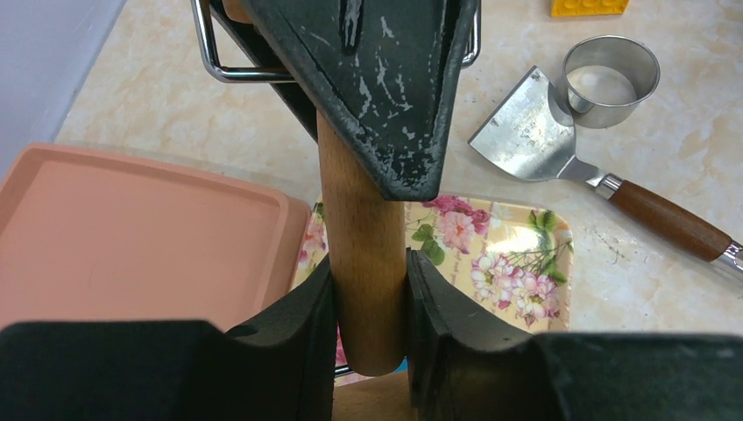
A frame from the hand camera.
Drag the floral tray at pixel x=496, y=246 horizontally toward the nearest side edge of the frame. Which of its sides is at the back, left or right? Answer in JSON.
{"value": "left"}

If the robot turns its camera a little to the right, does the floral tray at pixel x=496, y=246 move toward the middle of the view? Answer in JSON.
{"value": "yes"}

